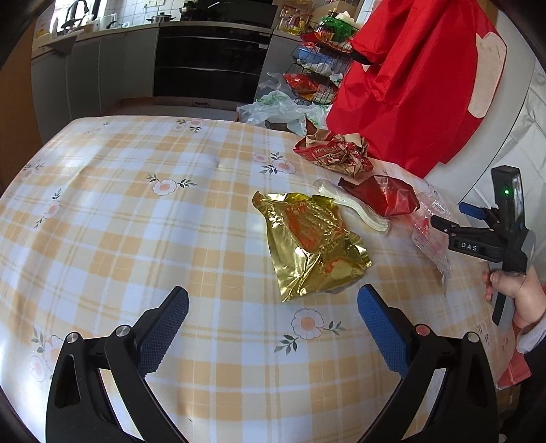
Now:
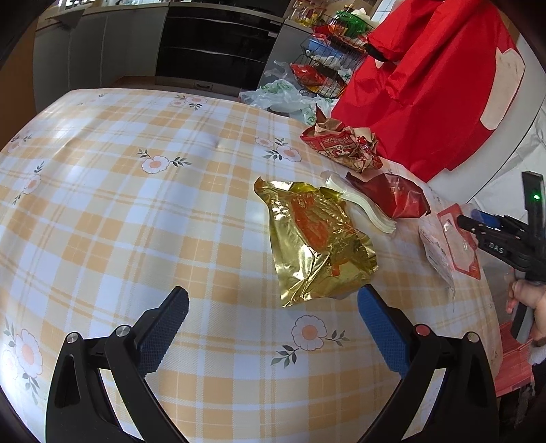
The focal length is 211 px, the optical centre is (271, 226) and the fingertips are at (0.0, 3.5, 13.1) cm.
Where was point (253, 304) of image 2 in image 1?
[256, 300]
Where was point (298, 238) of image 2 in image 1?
[292, 241]
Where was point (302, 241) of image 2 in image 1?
[296, 244]
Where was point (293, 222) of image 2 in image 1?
[287, 228]
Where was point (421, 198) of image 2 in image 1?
[410, 195]
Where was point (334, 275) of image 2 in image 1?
[327, 272]
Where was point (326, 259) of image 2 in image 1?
[317, 258]
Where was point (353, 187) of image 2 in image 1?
[344, 192]
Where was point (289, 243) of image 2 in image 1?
[285, 247]
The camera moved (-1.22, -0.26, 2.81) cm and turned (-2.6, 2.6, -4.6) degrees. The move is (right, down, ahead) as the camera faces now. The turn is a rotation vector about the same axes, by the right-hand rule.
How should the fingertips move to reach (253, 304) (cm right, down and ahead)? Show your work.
Same point in image 1: (256, 300)
Lens distortion: small
Corrected for the turn = (256, 300) rotated by (2.6, -2.6, 4.6) degrees = (241, 288)
Parallax in y = 288 - 304 = -16 px
Pixels from centre = 288 - 226 = 62 px
Depth = (focal length × move down - pixels from centre × move ahead) / parallax = (211 × (-0.26) - 62 × 2.81) / (-16) = (-54.86 - 174.22) / (-16) = -229.08 / (-16) = 14.3 cm
Right of the camera ≈ -1.3 cm
Down from the camera ≈ 5.6 cm
From the fingertips = (right, down, depth) - fingertips = (-1.3, 5.6, 14.3) - (0.0, 3.5, 13.1) = (-1.3, 2.1, 1.2) cm
Between the fingers? no
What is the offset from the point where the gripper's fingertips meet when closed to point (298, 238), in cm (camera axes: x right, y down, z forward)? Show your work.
Same point in image 1: (292, 241)
Lens distortion: small
Corrected for the turn = (292, 241) rotated by (2.6, -2.6, 4.6) degrees = (281, 233)
Parallax in x = 281 - 298 = -17 px
Pixels from centre = 281 - 271 = 10 px
Depth = (focal length × move right - pixels from centre × move ahead) / parallax = (211 × (-1.22) - 10 × 2.81) / (-17) = (-257.42 - 28.1) / (-17) = -285.52 / (-17) = 16.8 cm
Right of the camera = (x - centre x) × depth / focal length = (298 - 271) × 16.8 / 211 = 2.1 cm
Down from the camera = (y - centre y) × depth / focal length = (238 - 226) × 16.8 / 211 = 1.0 cm
From the fingertips = (right, down, depth) - fingertips = (2.1, 1.0, 16.8) - (0.0, 3.5, 13.1) = (2.1, -2.5, 3.7) cm
Between the fingers? no
